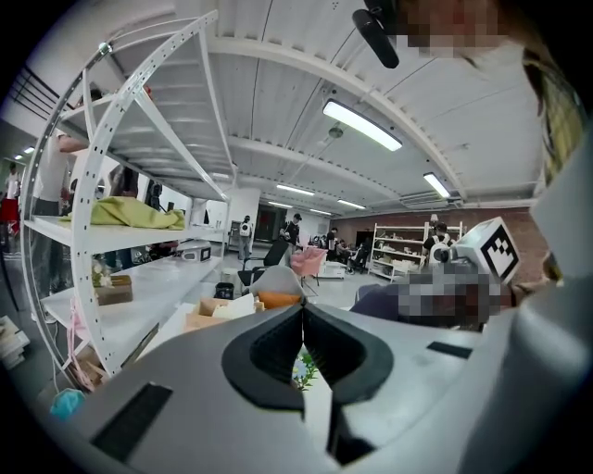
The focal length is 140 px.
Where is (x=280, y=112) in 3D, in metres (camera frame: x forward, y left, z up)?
(1.745, 0.295, 1.928)

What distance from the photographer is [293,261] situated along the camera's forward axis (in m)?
3.16

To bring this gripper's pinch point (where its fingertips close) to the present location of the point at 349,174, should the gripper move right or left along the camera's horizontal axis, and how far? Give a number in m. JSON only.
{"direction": "right", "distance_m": 1.280}

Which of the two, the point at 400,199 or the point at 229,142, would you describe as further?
the point at 400,199

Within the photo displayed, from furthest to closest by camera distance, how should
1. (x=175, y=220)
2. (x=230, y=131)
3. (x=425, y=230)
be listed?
1. (x=425, y=230)
2. (x=230, y=131)
3. (x=175, y=220)

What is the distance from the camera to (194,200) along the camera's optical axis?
1783 millimetres

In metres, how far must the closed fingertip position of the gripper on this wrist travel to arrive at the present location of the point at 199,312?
0.49

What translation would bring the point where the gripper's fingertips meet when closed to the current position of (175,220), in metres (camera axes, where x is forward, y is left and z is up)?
(0.525, 0.704, 0.140)

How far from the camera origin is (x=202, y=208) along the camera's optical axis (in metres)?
1.90

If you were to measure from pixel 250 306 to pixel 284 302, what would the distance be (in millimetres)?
758

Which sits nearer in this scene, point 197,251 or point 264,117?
point 197,251

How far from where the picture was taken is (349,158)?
9.016 feet

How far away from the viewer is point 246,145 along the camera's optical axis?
8.230ft

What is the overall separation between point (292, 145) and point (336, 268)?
3364 mm

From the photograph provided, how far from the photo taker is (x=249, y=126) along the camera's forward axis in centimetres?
210.1

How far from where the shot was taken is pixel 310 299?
8.400ft

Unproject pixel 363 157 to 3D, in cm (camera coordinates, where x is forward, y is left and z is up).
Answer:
(257.7, -135.8, 165.9)

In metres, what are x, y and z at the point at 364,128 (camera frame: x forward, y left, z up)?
(1.401, -0.817, 1.356)

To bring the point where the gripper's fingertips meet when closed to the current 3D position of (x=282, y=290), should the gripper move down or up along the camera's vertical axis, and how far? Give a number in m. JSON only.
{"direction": "down", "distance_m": 0.429}

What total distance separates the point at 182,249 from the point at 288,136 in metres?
2.56

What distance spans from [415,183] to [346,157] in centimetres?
208.3

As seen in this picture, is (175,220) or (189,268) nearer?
(175,220)

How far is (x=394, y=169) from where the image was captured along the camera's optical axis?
2.67m

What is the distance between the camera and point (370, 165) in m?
2.79

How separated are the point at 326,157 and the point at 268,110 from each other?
5.320 feet

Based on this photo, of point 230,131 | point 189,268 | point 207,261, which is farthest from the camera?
point 230,131

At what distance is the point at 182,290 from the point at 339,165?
3.61 metres
